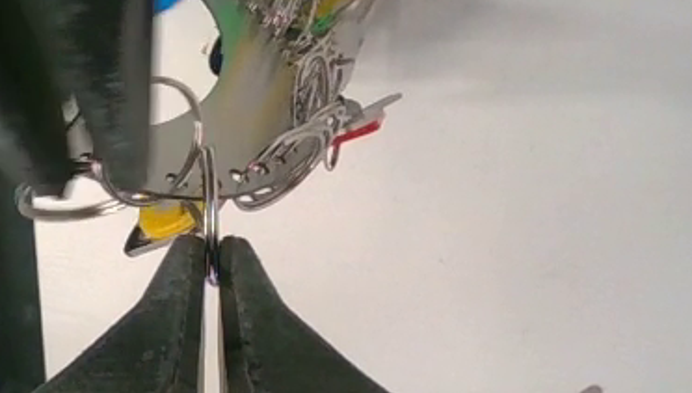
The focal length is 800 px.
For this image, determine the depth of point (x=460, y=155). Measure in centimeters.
Approximately 30.1cm
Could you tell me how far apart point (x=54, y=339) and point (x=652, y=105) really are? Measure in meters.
Approximately 0.257m
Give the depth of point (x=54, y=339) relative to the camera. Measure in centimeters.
Approximately 34.5cm
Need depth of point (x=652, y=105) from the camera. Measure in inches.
Approximately 11.5in
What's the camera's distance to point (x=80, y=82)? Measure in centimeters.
Approximately 9.2cm
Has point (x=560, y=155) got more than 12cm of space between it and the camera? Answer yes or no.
Yes
